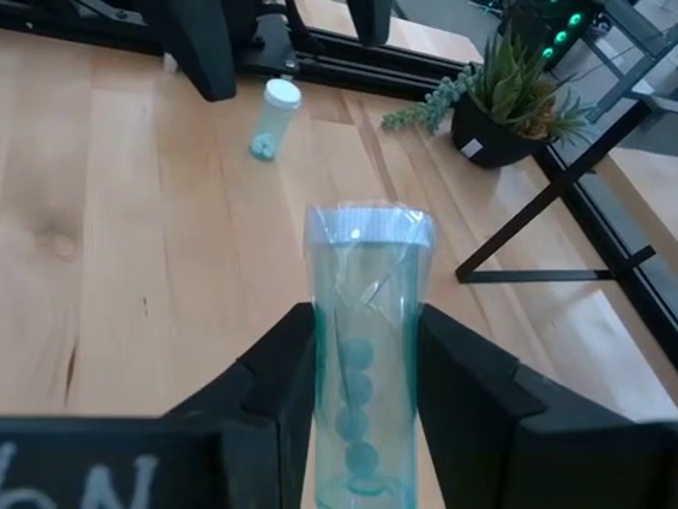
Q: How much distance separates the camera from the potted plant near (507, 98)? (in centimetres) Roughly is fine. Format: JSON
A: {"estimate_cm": 43}
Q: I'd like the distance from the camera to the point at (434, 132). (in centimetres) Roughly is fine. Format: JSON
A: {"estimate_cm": 50}
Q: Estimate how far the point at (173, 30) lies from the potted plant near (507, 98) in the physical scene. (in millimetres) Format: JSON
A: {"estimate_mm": 385}
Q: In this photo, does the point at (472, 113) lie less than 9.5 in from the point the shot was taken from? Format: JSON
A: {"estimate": false}
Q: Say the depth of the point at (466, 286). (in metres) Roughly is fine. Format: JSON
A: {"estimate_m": 0.38}
